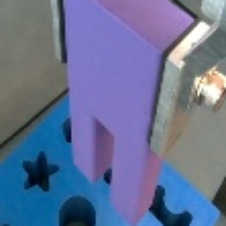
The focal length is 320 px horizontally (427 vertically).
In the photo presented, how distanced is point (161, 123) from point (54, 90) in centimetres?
39.6

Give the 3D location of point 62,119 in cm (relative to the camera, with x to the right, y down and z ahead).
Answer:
(-6.8, 0.7, 42.6)

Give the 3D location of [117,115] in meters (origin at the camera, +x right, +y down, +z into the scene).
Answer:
(0.002, 0.001, 0.151)

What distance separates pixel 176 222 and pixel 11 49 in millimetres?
287

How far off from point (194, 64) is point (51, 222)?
0.278 m

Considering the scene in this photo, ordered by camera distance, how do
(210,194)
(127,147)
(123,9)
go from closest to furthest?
1. (123,9)
2. (127,147)
3. (210,194)

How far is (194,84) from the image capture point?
0.117 m

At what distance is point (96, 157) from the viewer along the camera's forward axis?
0.191 metres

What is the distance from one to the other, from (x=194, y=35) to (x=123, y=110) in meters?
0.041

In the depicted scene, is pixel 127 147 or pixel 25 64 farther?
pixel 25 64

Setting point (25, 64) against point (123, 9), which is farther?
point (25, 64)

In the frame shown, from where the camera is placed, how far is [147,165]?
0.155 m

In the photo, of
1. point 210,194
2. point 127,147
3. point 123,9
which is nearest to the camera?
point 123,9

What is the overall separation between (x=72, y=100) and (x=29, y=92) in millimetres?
319

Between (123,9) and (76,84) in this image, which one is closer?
(123,9)

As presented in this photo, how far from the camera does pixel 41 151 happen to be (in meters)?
0.397

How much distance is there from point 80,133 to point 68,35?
0.162 ft

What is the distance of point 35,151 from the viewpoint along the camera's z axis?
396 millimetres

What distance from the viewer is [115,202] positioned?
192 millimetres

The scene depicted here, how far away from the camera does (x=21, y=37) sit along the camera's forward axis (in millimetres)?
465

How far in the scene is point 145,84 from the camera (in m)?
0.128

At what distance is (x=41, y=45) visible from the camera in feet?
1.598

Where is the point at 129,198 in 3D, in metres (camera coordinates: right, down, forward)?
(0.009, 0.036, 0.176)
